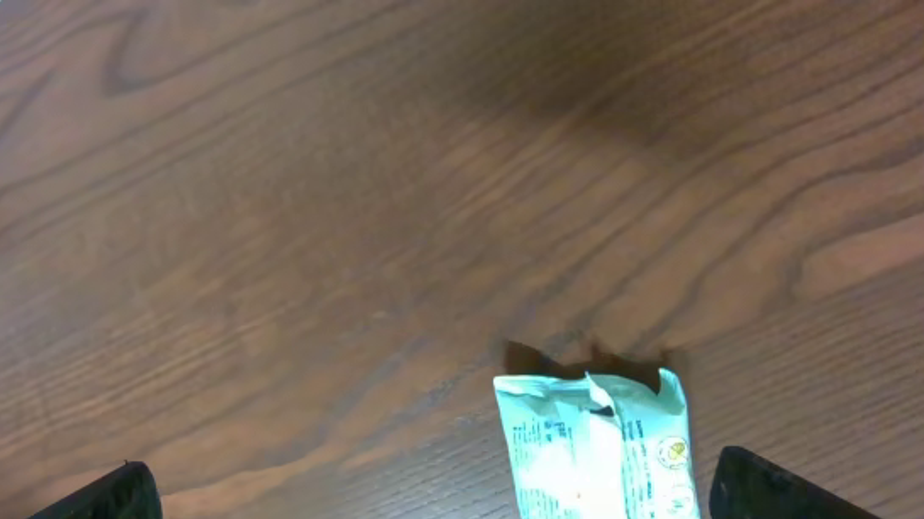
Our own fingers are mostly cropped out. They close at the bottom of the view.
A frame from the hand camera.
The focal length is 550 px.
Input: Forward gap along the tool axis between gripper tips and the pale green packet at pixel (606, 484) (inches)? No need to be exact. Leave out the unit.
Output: 4
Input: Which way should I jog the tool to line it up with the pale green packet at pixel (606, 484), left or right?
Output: right
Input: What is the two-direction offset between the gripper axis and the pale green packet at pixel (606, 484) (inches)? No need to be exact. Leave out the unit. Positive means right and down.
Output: 3, 3
